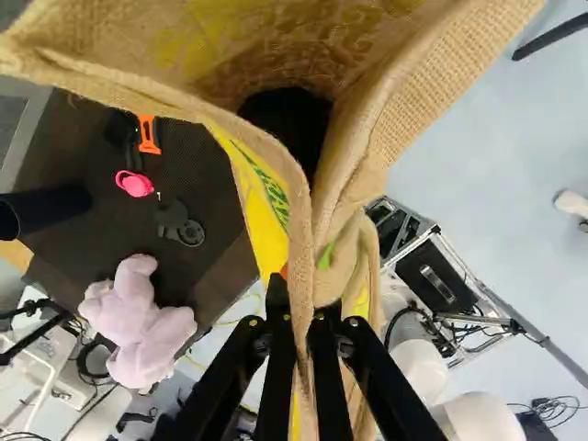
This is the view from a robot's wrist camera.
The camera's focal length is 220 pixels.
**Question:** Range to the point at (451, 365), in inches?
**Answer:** Close to 30.6 in.

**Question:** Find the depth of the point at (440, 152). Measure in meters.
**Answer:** 1.066 m.

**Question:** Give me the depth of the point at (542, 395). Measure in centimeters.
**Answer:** Looks like 151.8 cm.

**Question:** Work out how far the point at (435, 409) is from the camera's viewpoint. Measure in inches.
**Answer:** Around 15.8 in.

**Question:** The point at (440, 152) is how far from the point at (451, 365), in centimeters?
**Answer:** About 92.7 cm.

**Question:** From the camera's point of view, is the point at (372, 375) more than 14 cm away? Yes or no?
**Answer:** No

